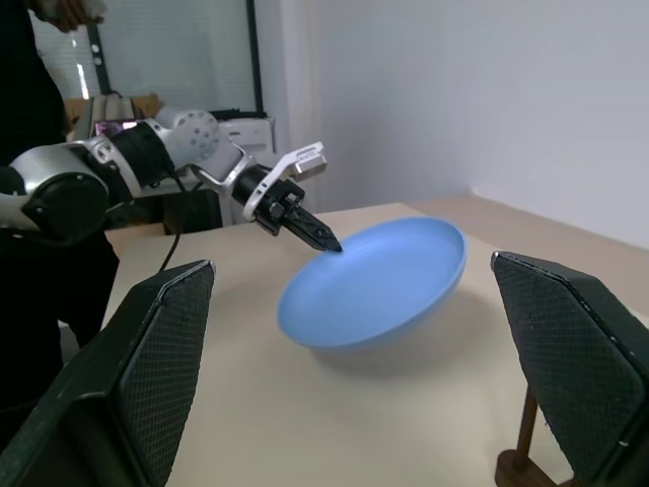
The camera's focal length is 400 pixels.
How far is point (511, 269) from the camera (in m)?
0.093
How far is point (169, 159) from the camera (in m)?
0.430
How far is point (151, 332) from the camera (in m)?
0.066
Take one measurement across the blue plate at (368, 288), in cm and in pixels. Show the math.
Real size ≈ 19.1 cm
Edge pixels: (284, 331), (464, 241)
Size in pixels = sqrt((464 - 284)^2 + (331 - 241)^2) = 201 px
